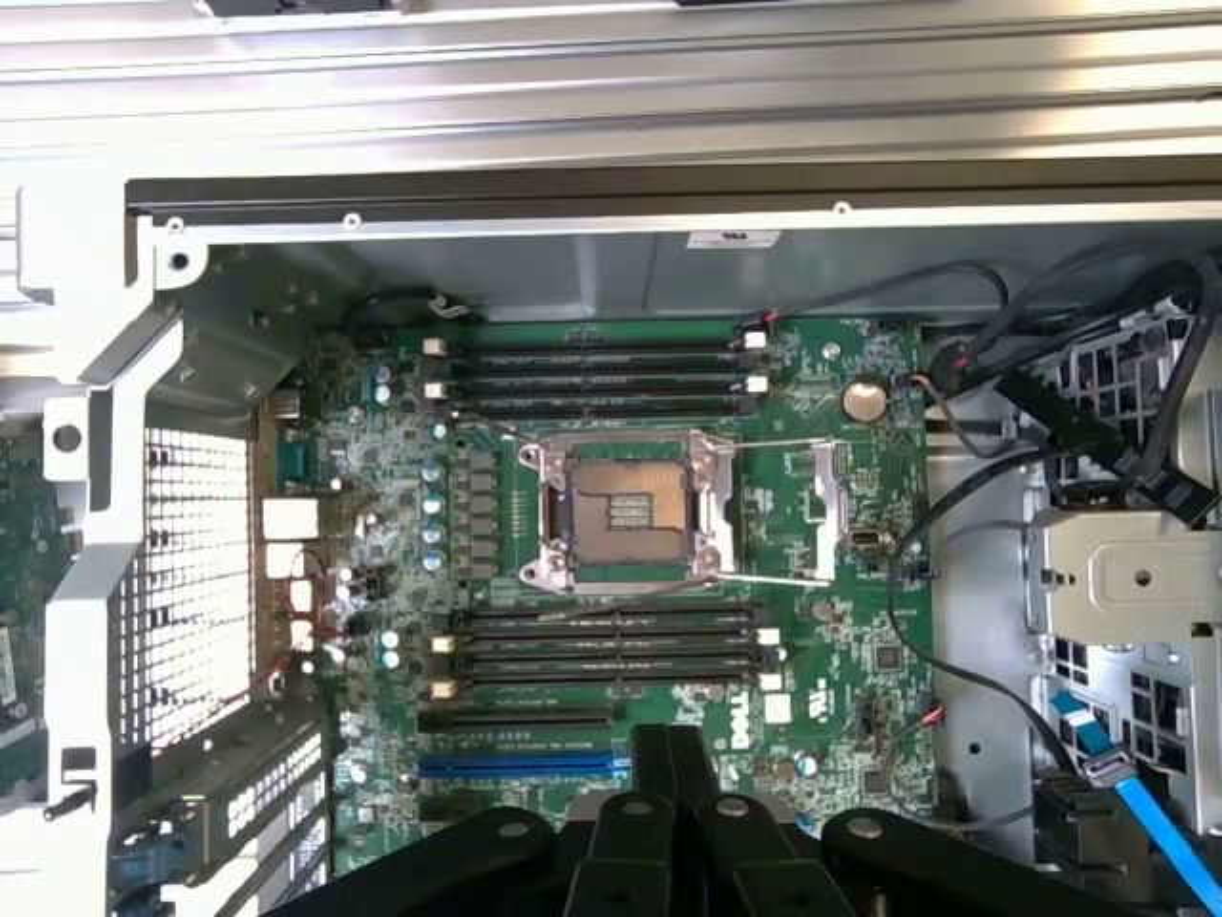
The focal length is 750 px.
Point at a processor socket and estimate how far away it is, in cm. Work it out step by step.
Pixel: (634, 501)
Edges: (540, 513), (725, 510)
Size in the image = sqrt((725 - 540)^2 + (513 - 510)^2) = 185 px
Real size ≈ 8.7 cm
Depth = focal length * real size / size in the image = 750 * 8.7 / 185 = 35.3 cm
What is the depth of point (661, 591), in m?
0.355
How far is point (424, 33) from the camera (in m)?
0.389
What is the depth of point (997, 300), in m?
0.320
